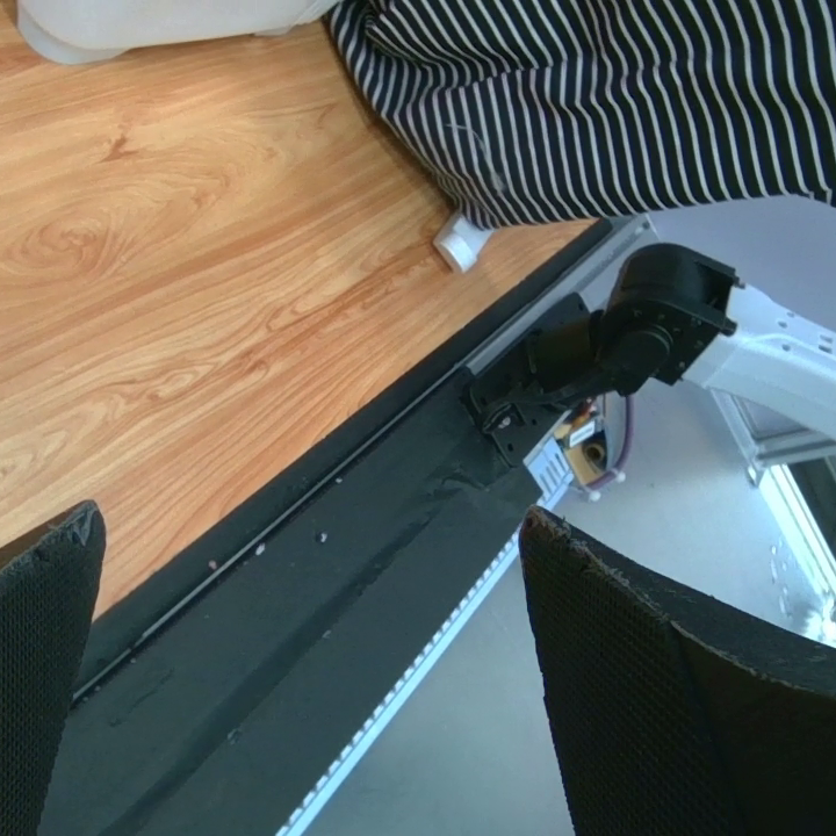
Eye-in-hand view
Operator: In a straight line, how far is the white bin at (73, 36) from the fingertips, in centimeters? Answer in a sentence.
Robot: The gap from the gripper tips to the white bin at (73, 36) is around 34.8 centimeters.
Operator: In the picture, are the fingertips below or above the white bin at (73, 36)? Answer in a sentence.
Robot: In the picture, the fingertips are below the white bin at (73, 36).
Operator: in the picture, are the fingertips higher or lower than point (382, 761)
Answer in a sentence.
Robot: In the picture, the fingertips appear higher than point (382, 761).
